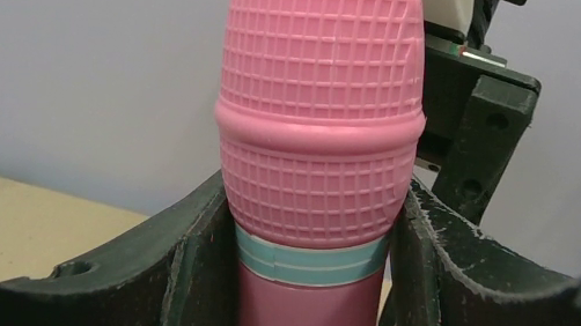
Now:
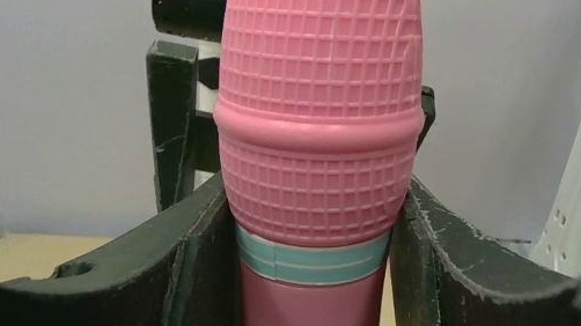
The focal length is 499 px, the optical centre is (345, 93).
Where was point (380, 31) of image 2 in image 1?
moved
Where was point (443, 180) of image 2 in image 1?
[514, 222]
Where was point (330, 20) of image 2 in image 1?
moved
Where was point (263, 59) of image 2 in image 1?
moved
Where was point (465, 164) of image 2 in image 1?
[545, 209]
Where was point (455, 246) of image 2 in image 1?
on the gripper
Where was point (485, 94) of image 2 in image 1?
out of view
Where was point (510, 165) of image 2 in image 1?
out of view
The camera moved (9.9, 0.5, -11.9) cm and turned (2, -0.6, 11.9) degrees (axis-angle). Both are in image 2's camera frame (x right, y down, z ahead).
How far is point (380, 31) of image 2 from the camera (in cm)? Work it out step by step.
Same point in image 1: it moved, so can't triangulate
Estimated depth ≈ 9.8 cm
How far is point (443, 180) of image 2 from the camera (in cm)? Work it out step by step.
Same point in image 1: (514, 222)
Lens distortion: small
With the camera's turn undone = (514, 222) rotated by (-2, 0.6, -11.9) degrees = (546, 202)
Shift in x = 546 - 443 = 103 px
Pixels from centre = 546 - 345 = 201 px
Depth = (focal length · move right - pixels from centre · move ahead) / shift = (499 · 9.9 - 201 · (-11.9)) / 103 = (4940.1 - (-2391.9)) / 103 = 7332 / 103 = 71.2 cm
